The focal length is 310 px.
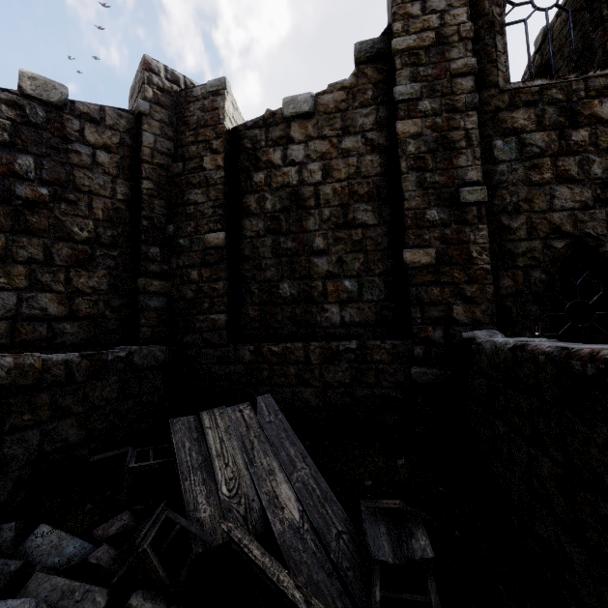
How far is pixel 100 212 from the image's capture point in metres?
5.95

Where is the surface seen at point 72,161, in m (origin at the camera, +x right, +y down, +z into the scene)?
(-4.29, -2.61, 5.71)

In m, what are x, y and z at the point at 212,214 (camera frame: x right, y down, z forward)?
(-1.89, -1.83, 6.35)

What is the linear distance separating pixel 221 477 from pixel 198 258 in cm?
426

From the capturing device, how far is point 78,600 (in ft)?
7.70

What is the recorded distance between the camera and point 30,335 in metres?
5.15

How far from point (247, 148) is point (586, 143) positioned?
6112 millimetres

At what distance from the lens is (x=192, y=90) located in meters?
6.78

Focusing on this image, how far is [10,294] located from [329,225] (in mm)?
5551

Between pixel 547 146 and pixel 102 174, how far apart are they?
8.11 m

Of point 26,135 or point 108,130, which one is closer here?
point 26,135

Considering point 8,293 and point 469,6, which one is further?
point 469,6

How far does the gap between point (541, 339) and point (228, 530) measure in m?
3.24

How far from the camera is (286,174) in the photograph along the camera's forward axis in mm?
6340

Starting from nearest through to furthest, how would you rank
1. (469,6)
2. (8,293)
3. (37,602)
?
(37,602) < (8,293) < (469,6)

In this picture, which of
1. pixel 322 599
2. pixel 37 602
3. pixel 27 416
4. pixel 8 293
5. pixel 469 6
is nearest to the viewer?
pixel 37 602

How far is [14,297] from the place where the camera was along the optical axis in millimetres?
5061

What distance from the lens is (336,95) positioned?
20.6 ft

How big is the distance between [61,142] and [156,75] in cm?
247

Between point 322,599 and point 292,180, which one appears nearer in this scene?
point 322,599

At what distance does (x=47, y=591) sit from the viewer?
2365mm

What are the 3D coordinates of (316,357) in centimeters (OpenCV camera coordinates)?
(22, 99, 568)

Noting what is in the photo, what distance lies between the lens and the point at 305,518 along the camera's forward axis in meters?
3.14
